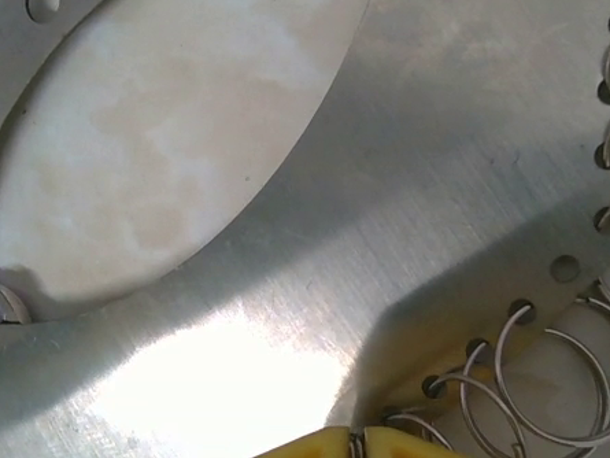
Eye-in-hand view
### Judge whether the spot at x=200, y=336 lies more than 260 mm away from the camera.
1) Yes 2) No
2) No

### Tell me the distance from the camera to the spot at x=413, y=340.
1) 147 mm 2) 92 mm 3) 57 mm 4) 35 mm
2) 92 mm

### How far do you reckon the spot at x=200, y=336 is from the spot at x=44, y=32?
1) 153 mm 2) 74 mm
2) 74 mm

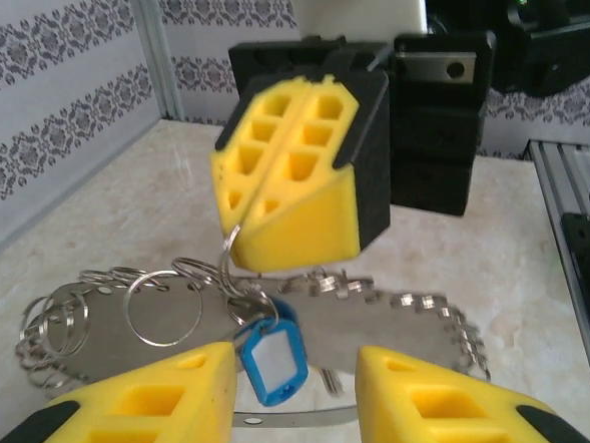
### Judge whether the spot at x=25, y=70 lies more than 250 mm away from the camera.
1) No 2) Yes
2) Yes

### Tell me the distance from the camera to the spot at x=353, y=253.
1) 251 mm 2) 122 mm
2) 122 mm

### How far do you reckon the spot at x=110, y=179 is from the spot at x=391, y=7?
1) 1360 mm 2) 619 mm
2) 619 mm

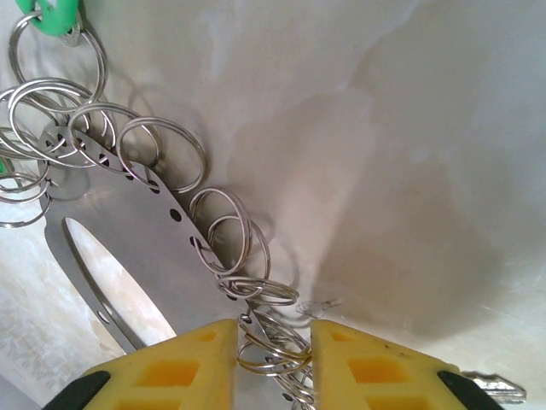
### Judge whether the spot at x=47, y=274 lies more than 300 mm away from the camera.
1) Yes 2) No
2) No

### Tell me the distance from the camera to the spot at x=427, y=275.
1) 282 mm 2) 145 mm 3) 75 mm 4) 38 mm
3) 75 mm

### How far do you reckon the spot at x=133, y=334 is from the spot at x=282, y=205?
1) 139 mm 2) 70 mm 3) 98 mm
1) 139 mm

